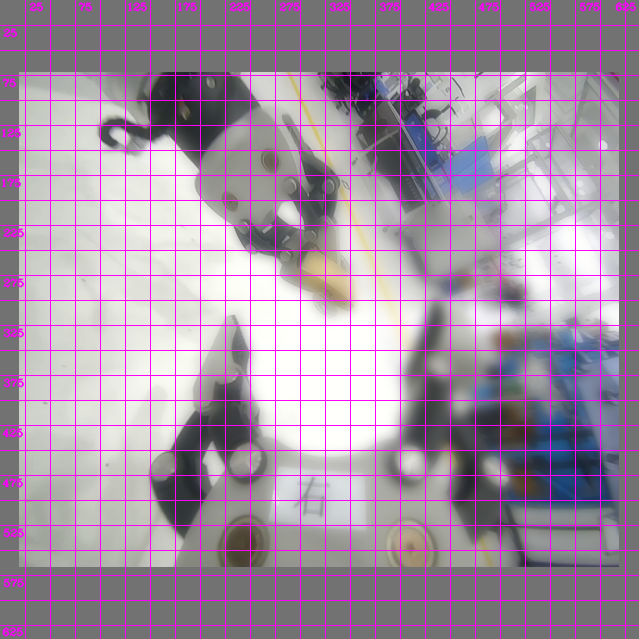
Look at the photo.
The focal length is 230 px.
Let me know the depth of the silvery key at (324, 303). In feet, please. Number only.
0.6
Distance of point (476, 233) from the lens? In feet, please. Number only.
8.7
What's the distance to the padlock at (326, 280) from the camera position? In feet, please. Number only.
0.5
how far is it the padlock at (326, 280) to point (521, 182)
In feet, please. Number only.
11.5
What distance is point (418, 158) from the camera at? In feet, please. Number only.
8.2
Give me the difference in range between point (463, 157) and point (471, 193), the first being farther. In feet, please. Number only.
9.9
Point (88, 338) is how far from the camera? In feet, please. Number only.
0.6
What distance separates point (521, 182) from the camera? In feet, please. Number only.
8.0
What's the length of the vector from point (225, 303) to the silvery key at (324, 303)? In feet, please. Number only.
0.6
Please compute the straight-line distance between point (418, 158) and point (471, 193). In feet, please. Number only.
2.8
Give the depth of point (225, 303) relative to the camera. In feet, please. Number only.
1.0
